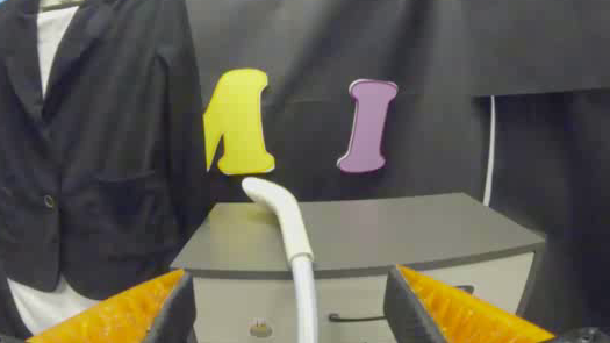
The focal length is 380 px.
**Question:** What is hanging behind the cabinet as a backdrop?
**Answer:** Black fabric.

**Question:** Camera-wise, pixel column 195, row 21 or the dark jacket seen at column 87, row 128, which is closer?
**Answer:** the dark jacket seen at column 87, row 128

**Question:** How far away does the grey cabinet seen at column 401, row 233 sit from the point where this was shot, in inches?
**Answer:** 22.1 inches

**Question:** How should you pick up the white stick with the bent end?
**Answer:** Close your fingers gently around its straight shaft and lift it steadily so that it doesn't swing into anything nearby.

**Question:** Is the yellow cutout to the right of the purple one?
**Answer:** No, the yellow cutout is to the left of the purple one.

